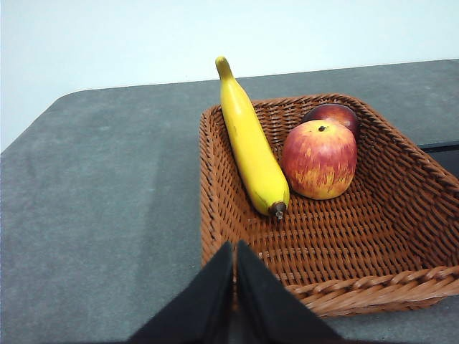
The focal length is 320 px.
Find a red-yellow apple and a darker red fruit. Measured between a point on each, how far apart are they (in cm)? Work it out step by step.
Red-yellow apple: at (320, 159), depth ~ 28.9 cm
Darker red fruit: at (331, 112), depth ~ 34.5 cm
Difference in the image plane ~ 5.9 cm
Depth difference = 34.5 - 28.9 = 5.6 cm
Distance = sqrt(difference in the image plane**2 + depth difference**2) = sqrt(5.9**2 + 5.6**2) = 8.1 cm
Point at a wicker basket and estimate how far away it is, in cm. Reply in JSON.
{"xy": [373, 287], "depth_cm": 18.0}
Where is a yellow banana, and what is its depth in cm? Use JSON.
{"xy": [250, 147], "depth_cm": 32.3}
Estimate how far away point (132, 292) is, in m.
0.256
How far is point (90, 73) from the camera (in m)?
0.672
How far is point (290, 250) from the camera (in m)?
0.272
